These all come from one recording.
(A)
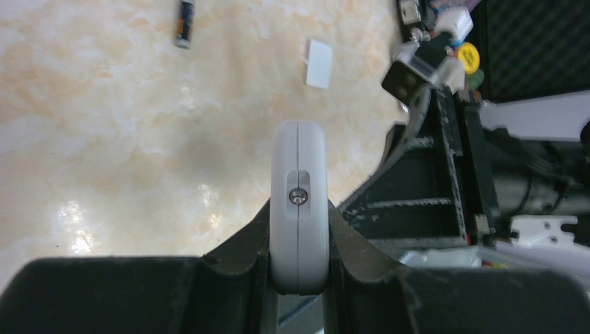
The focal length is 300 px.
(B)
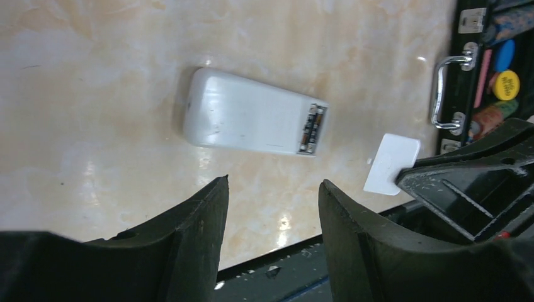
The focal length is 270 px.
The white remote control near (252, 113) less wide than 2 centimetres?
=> No.
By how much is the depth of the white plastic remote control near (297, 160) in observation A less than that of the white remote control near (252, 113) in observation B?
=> 11.4 centimetres.
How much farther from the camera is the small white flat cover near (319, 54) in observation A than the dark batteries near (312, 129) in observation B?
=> 8.8 centimetres.
